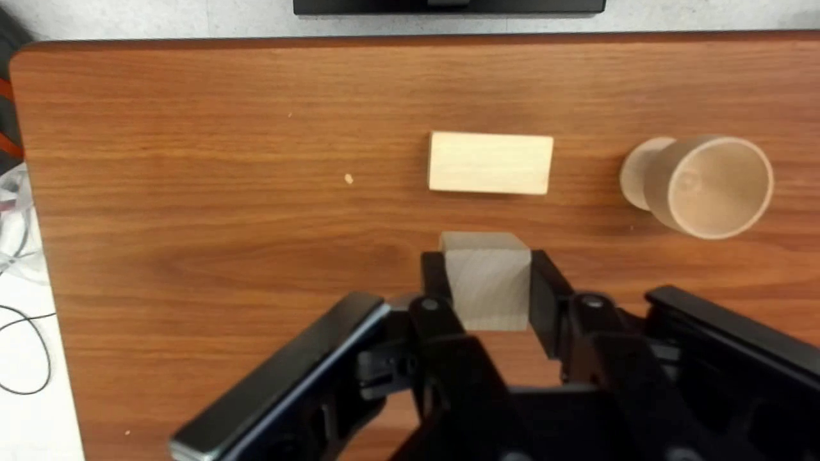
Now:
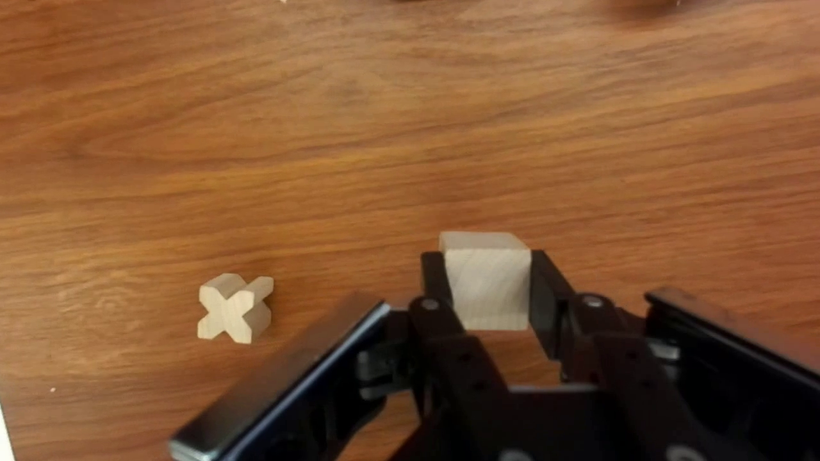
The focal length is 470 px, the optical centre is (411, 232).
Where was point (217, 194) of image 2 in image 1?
[277, 310]
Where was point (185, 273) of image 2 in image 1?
[245, 361]
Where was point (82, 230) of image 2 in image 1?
[167, 321]
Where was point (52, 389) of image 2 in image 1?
[128, 431]
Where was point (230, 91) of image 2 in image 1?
[297, 240]
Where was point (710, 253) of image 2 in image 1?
hidden
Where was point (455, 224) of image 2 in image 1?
hidden
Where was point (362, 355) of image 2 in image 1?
on the gripper
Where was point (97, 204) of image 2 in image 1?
[181, 305]
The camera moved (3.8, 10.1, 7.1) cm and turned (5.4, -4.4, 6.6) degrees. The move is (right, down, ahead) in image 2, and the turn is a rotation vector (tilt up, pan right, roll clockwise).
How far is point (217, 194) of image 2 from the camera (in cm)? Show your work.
Match in image 1: (277, 310)
Lens distortion: small
With the camera's turn undone = (277, 310) rotated by (-5.4, 4.4, -6.6) degrees = (325, 367)
Parallax in y = 367 − 194 = 173 px
Pixels from centre = 367 − 232 = 135 px
Depth = (focal length × move down − pixels from centre × move ahead) ÷ parallax = (470 × 10.1 − 135 × 7.1) ÷ 173 = (4747 − 958.5) ÷ 173 = 3788.5 ÷ 173 = 21.9 cm
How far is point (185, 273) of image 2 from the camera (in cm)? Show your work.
Match in image 1: (245, 361)
Lens distortion: small
With the camera's turn undone = (245, 361) rotated by (-5.4, 4.4, -6.6) degrees = (298, 423)
Parallax in y = 423 − 273 = 150 px
Pixels from centre = 423 − 232 = 191 px
Depth = (focal length × move down − pixels from centre × move ahead) ÷ parallax = (470 × 10.1 − 191 × 7.1) ÷ 150 = (4747 − 1356.1) ÷ 150 = 3390.9 ÷ 150 = 22.6 cm
